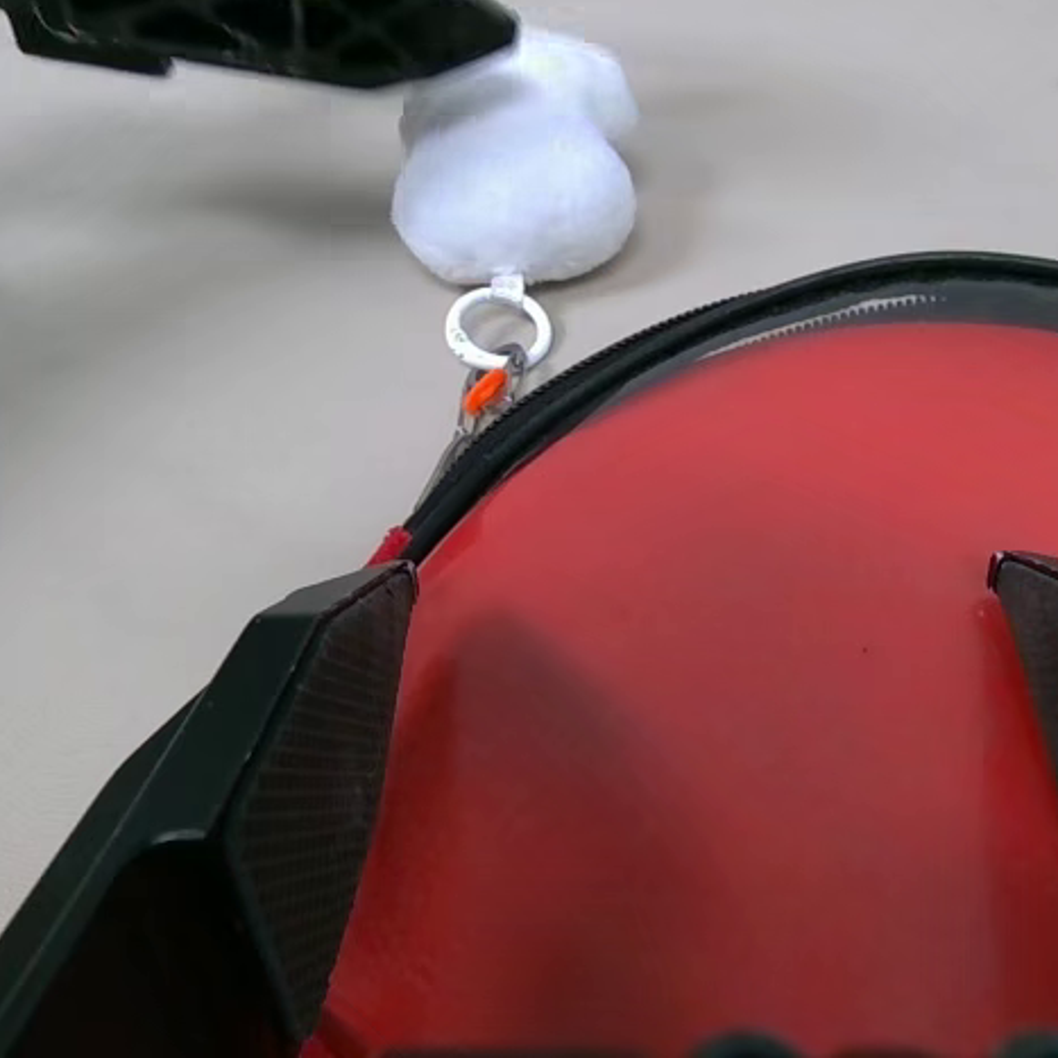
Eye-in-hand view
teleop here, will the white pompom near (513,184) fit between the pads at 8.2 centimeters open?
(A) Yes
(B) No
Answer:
A
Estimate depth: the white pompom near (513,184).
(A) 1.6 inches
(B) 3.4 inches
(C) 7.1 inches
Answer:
C
